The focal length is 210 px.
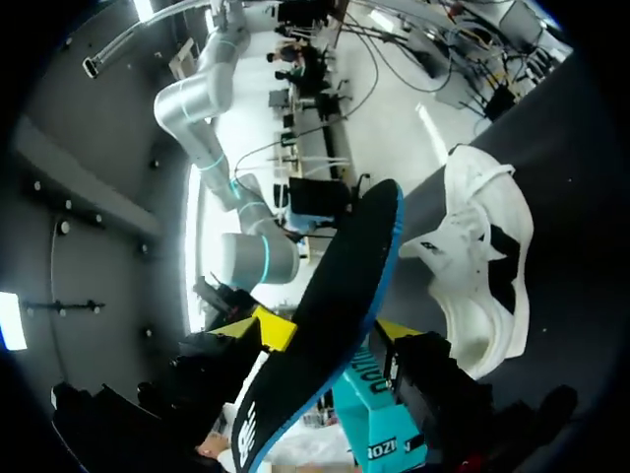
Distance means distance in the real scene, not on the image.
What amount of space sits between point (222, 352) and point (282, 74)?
3.147m

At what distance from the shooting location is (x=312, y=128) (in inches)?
143.14

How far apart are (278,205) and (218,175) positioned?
1.502m

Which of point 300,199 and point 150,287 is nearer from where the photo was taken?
point 300,199

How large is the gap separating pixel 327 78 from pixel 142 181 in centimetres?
368.5

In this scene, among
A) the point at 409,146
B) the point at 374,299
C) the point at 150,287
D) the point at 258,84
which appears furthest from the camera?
the point at 258,84

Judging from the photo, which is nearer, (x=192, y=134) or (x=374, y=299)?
(x=374, y=299)

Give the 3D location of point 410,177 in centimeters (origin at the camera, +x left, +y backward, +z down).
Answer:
(-78.6, -152.7, -52.7)

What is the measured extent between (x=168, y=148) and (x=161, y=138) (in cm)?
27.9

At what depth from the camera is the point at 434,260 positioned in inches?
6.04

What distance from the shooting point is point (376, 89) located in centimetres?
173.4

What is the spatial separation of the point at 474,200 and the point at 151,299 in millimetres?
3579

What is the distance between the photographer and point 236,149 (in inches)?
135.01

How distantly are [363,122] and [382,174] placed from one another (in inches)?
31.76

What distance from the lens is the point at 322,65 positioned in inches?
101.99

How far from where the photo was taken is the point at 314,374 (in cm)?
8.8

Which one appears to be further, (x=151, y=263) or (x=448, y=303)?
(x=151, y=263)

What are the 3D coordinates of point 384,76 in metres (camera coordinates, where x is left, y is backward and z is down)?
(-0.696, -1.519, -1.670)

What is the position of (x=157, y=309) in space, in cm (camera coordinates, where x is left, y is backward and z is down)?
(246.6, -241.7, 105.8)

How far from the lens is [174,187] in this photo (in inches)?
114.29

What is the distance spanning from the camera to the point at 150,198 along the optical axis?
2.580 m

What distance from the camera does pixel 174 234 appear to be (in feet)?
9.160

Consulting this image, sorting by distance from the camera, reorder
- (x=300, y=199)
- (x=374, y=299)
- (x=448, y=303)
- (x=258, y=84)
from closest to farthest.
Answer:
(x=374, y=299) < (x=448, y=303) < (x=300, y=199) < (x=258, y=84)
